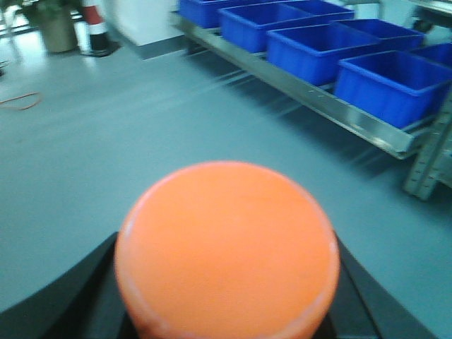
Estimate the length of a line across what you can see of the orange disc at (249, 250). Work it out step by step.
Actual size ≈ 5.6 cm
Opposite edges: (116, 250), (337, 250)
Size in pixels = 337 − 116 = 221 px
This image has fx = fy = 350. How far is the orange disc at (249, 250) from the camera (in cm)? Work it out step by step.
Depth = focal length × actual size ÷ size in pixels = 350 × 5.6 ÷ 221 = 8.9 cm
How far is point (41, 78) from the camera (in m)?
2.42
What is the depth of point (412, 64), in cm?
164.5
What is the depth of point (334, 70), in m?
1.65
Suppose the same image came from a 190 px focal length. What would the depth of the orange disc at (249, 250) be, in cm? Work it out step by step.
Depth = focal length × actual size ÷ size in pixels = 190 × 5.6 ÷ 221 = 4.8 cm
